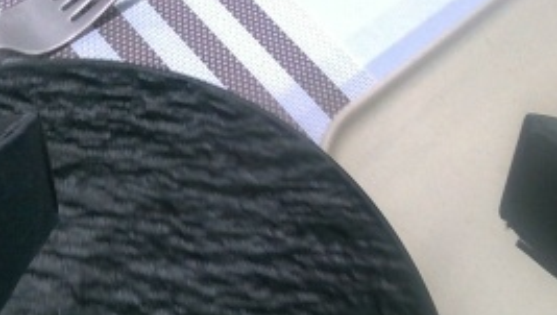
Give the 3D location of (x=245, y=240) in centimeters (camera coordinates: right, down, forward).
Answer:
(-1.0, 2.5, 13.6)

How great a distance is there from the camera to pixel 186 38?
0.552 feet

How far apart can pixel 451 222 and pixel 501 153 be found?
3.7 cm

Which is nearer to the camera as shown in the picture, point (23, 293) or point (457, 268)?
point (23, 293)

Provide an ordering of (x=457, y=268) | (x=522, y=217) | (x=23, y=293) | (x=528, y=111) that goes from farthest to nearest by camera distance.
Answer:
(x=528, y=111) → (x=457, y=268) → (x=23, y=293) → (x=522, y=217)

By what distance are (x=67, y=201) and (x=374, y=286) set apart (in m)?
0.095

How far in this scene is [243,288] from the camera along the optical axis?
0.133 metres

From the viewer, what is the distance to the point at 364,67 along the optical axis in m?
0.180

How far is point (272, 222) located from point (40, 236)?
7.2 centimetres

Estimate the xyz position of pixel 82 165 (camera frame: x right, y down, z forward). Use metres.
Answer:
(-0.060, 0.003, 0.135)

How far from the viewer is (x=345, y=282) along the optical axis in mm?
134

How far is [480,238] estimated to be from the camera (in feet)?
0.542

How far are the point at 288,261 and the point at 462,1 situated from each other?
142mm

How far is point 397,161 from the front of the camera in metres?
0.169

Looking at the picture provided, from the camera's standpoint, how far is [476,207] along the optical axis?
0.555 feet

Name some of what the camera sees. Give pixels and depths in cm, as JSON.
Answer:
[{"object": "plate", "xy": [205, 265], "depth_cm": 13.4}, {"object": "tray", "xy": [476, 117], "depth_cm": 18.2}, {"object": "striped placemat", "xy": [226, 36], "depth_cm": 17.2}]

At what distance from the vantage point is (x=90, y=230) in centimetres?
13.2

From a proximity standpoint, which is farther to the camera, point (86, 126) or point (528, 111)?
point (528, 111)
